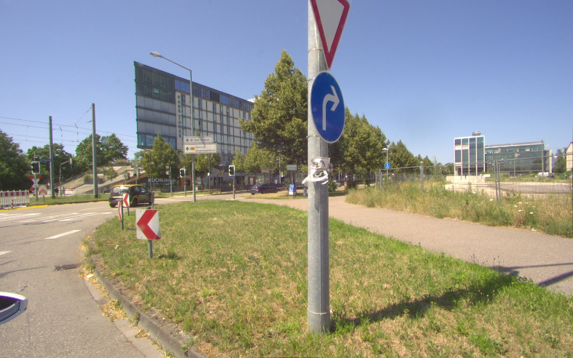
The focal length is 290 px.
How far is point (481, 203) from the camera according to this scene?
33.6 ft

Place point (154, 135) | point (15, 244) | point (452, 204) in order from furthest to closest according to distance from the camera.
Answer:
1. point (154, 135)
2. point (452, 204)
3. point (15, 244)

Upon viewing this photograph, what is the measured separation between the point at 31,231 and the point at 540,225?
1480 cm

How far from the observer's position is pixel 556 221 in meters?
6.94

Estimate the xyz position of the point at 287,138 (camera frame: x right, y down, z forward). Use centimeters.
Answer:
(7, -404, 2660)

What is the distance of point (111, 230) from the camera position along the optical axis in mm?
8049

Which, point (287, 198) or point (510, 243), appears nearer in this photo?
point (510, 243)

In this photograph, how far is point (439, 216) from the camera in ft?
34.5

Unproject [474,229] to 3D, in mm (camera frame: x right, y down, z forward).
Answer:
(5284, 1221, 8255)

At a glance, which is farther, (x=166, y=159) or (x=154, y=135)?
(x=154, y=135)

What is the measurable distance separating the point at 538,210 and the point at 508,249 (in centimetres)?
314

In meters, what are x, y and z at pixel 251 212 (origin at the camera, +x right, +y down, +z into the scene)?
(-1.66, 1.28, 13.76)

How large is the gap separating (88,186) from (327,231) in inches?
2769

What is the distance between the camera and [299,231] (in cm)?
744

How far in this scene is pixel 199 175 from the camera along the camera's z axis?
7038 centimetres

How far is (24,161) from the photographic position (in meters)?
71.8

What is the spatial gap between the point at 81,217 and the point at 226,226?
8.01m

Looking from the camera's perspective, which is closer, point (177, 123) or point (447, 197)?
point (447, 197)

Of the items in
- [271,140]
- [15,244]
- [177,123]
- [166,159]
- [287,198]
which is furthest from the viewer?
[177,123]

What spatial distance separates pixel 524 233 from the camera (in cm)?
740

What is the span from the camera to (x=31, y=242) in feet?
24.6

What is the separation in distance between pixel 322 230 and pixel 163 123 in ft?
246

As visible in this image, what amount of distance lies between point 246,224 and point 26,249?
5371 mm
